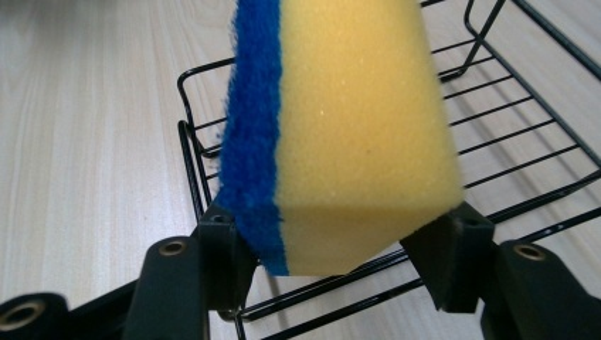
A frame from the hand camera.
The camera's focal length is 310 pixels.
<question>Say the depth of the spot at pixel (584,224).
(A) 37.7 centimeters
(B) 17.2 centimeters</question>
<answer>B</answer>
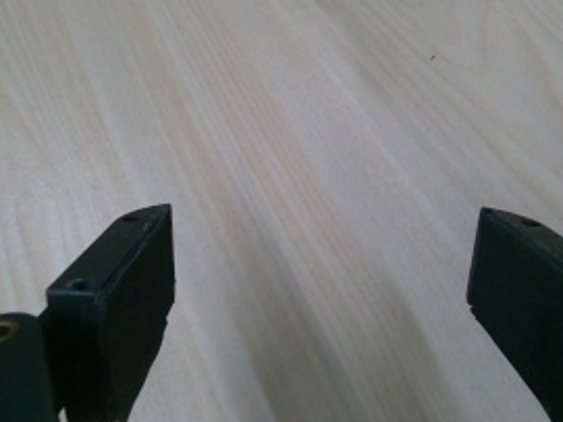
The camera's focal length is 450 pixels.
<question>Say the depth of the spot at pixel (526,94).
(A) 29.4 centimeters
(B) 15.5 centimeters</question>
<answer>B</answer>
